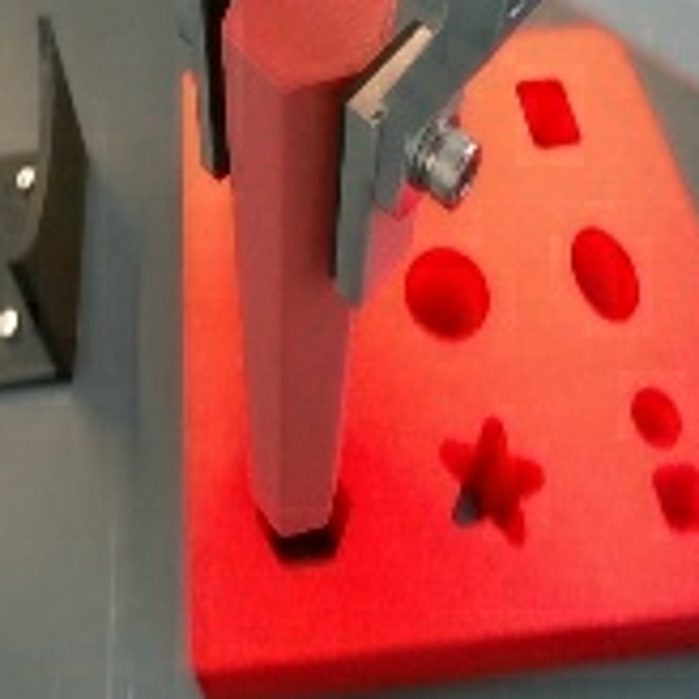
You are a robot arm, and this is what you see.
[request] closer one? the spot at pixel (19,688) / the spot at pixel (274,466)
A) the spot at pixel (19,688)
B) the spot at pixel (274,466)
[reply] B
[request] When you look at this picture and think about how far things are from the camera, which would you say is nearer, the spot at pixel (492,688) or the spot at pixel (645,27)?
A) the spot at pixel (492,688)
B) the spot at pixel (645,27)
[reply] B
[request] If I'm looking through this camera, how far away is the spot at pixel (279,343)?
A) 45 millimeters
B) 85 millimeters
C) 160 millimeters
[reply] C
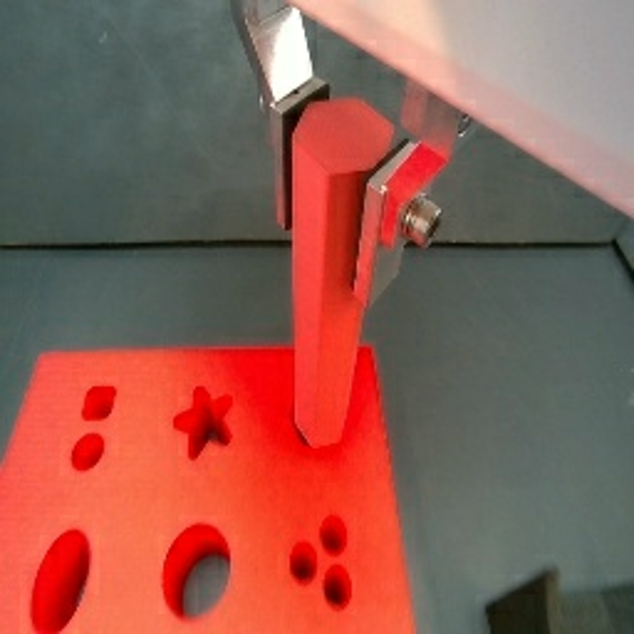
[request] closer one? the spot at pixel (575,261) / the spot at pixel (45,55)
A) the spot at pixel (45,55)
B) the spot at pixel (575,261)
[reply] A
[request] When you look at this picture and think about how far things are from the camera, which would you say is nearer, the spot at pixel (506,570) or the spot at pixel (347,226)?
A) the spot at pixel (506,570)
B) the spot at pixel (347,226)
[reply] B
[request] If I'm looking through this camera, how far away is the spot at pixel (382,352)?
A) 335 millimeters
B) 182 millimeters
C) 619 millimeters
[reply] A
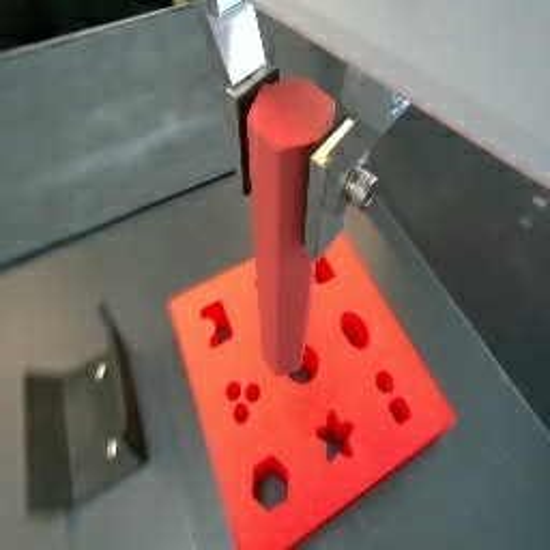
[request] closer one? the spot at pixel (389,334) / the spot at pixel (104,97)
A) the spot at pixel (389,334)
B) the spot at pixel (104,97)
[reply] A
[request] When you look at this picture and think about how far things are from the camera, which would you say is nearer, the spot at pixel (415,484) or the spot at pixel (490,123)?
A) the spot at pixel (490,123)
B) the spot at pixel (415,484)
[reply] A
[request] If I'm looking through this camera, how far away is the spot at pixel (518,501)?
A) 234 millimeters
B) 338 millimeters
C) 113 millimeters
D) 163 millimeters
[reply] B
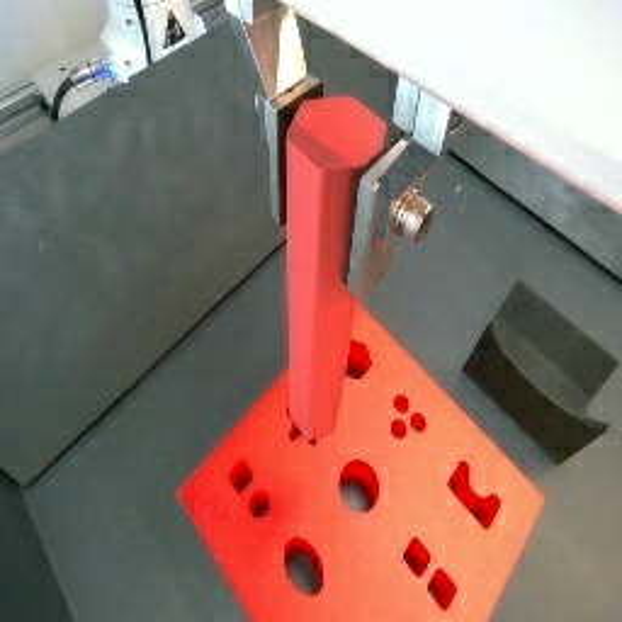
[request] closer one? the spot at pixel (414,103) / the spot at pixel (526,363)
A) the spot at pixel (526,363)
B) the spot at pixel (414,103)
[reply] B
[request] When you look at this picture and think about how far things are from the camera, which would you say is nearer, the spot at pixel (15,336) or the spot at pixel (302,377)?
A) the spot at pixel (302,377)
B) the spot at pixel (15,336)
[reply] A
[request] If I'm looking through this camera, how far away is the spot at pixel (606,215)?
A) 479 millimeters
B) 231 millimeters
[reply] A
